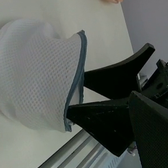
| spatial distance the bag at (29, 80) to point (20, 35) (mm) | 71 |
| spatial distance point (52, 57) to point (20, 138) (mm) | 145 |
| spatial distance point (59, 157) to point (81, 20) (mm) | 316 |
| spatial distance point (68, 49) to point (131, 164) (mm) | 495 |
